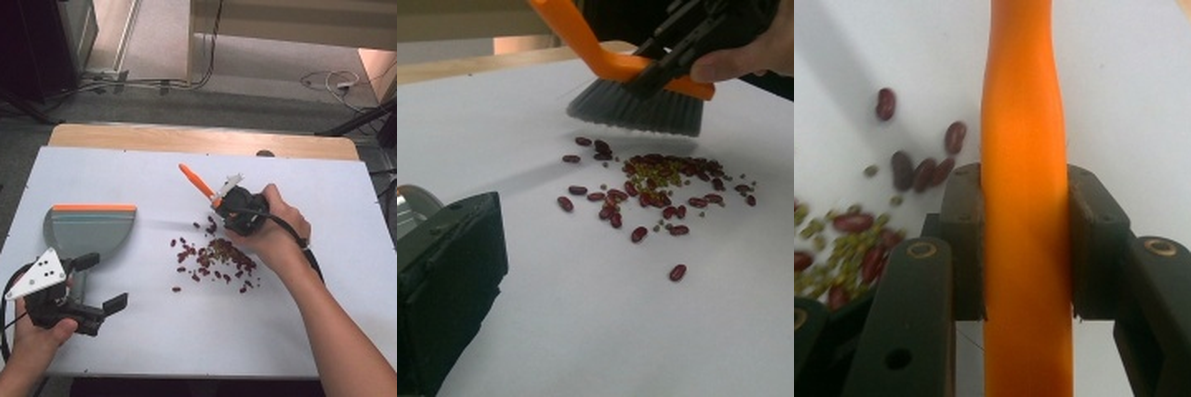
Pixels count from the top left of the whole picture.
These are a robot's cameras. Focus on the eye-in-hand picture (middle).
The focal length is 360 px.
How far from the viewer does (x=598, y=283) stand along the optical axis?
22.5 cm

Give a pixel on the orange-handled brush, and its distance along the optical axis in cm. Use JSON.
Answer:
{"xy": [641, 86], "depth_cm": 30.5}

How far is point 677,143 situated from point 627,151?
6.5 cm

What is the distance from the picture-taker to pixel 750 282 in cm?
23.7

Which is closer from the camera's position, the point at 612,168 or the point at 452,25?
the point at 612,168

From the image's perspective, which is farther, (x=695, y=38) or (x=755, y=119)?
(x=755, y=119)

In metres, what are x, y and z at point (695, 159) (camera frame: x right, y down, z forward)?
(0.103, -0.040, 0.357)

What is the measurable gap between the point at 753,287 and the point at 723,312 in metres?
0.035

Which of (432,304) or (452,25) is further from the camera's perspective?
(452,25)

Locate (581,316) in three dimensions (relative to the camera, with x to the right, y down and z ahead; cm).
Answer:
(-0.7, 6.7, 20.5)

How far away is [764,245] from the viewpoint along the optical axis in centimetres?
26.8

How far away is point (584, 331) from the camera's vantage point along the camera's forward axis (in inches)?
7.81

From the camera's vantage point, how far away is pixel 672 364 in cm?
18.6

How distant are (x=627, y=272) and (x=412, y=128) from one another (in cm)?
23.9

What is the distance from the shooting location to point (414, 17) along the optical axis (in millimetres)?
1397

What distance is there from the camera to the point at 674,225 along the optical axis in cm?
27.6

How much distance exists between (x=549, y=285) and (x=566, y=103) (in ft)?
0.860

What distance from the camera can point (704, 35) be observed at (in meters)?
0.251
